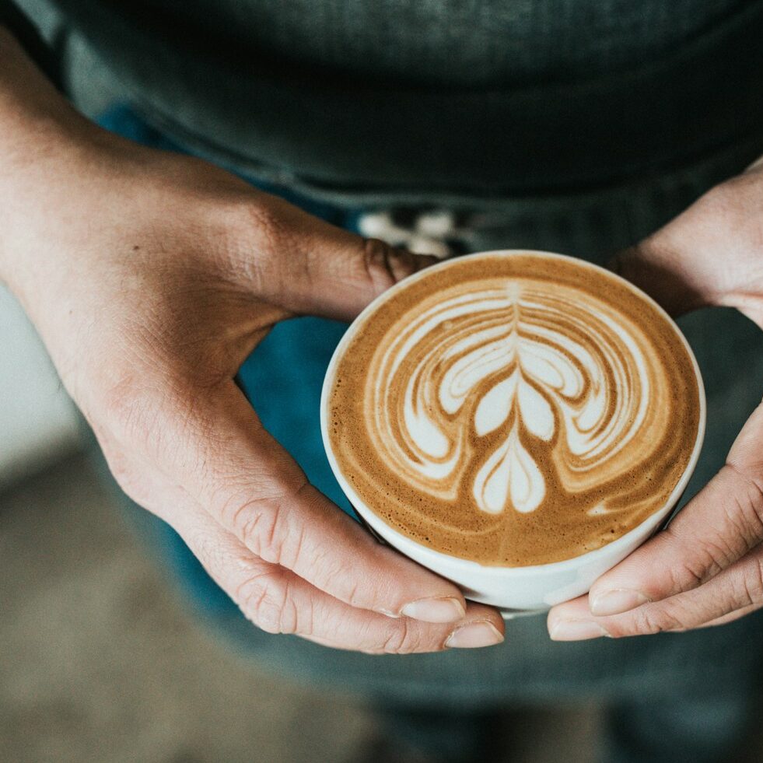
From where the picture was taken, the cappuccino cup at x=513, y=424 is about 0.35 m away.
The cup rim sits 0.32 m from the camera.
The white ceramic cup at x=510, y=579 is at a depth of 0.32 m.
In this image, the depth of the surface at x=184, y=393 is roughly 0.33 m.
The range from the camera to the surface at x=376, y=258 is 0.36 m.
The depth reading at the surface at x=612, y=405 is 0.35 m.
